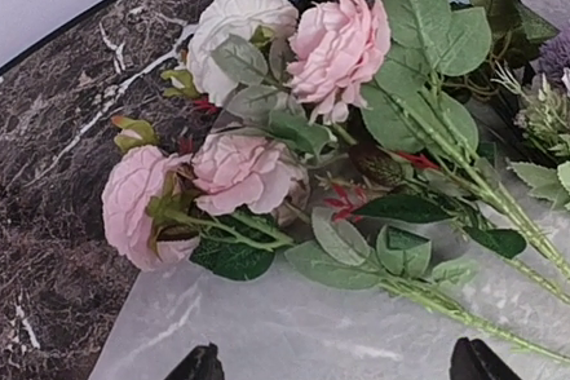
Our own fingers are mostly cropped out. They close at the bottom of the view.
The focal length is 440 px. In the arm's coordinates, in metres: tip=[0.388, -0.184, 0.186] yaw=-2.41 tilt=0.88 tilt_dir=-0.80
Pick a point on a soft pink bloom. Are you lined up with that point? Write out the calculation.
Soft pink bloom: pixel (341, 44)
Going straight down, the gripper lands at: (352, 347)
Offset right in the picture ≈ 0.001 m
Offset up in the picture ≈ 0.132 m
Picture right, in the arm's axes = (cos(yaw), sin(yaw)) = (cos(-2.41), sin(-2.41)) = (-0.744, -0.668)
Picture up, in the arm's axes = (-sin(yaw), cos(yaw)) = (0.668, -0.744)
Move = offset right × picture right + offset up × picture up = 0.001 × (-0.744, -0.668) + 0.132 × (0.668, -0.744) = (0.087, -0.099) m
Goal = tip + move = (0.388, -0.184) + (0.087, -0.099) = (0.475, -0.283) m
Distance to move = √(0.087² + (-0.099)²) = 0.132 m
Lined up (within 0.02 m)? 0.132 ≥ 0.02, so no
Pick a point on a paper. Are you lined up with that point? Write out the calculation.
Paper: pixel (323, 362)
Going straight down, the gripper lands at: (352, 347)
Offset right in the picture ≈ -0.018 m
Offset up in the picture ≈ -0.009 m
Picture right, in the arm's axes = (cos(yaw), sin(yaw)) = (cos(-2.41), sin(-2.41)) = (-0.744, -0.668)
Picture up, in the arm's axes = (-sin(yaw), cos(yaw)) = (0.668, -0.744)
Move = offset right × picture right + offset up × picture up = -0.018 × (-0.744, -0.668) + (-0.009) × (0.668, -0.744) = (0.007, 0.019) m
Goal = tip + move = (0.388, -0.184) + (0.007, 0.019) = (0.395, -0.165) m
Distance to move = √(0.007² + 0.019²) = 0.02025 m
Lined up (within 0.02 m)? 0.02025 ≥ 0.02, so no
